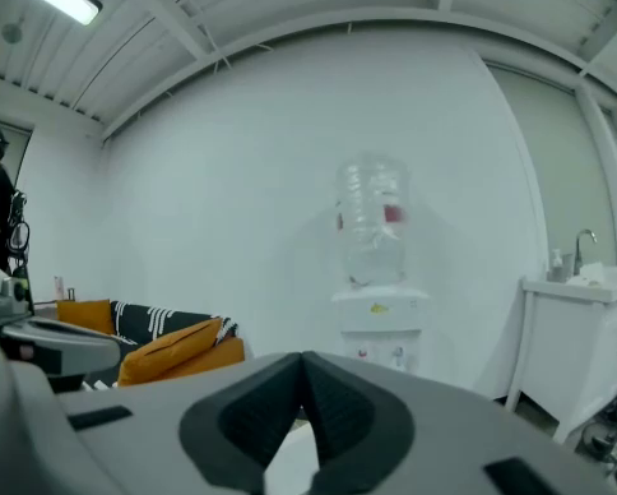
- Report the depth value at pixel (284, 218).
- 102.9 centimetres.
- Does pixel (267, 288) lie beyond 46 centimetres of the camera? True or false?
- True.
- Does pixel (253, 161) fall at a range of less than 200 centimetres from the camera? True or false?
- True.
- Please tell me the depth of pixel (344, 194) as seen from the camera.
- 67.6 centimetres.
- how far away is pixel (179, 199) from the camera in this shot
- 123.7 centimetres.
